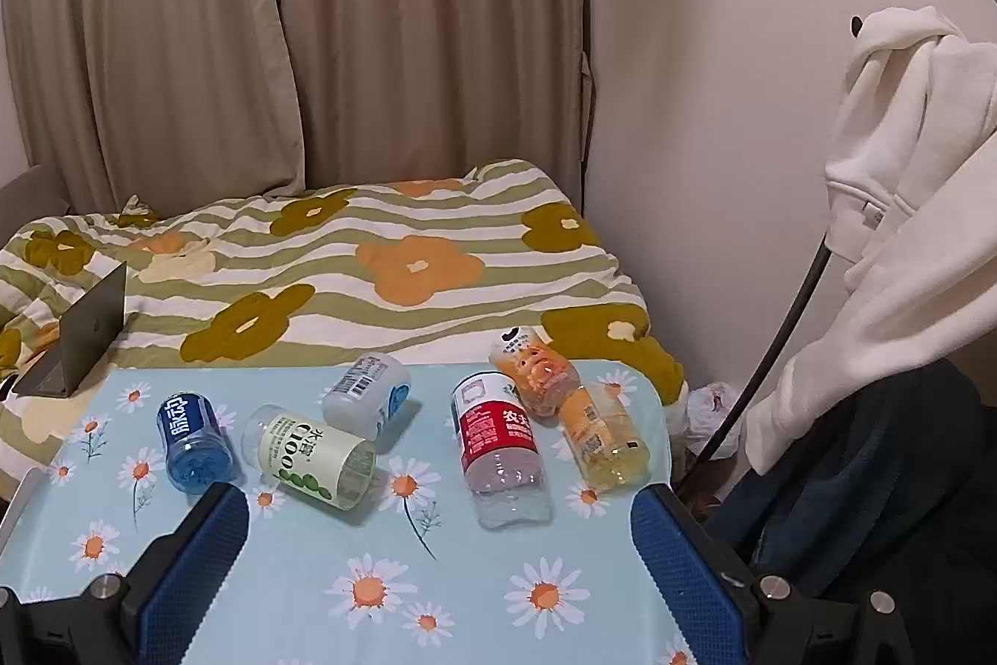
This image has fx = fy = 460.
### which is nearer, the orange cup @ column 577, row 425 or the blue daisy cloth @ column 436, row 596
The blue daisy cloth

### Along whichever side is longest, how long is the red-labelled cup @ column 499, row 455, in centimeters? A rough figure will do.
About 14 cm

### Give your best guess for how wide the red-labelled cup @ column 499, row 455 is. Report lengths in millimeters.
About 61 mm

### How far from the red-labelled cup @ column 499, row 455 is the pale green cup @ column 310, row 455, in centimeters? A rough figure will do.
About 15 cm

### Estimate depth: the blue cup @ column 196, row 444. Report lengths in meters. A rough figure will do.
About 0.36 m

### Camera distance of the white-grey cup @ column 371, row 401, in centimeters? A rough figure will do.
About 40 cm

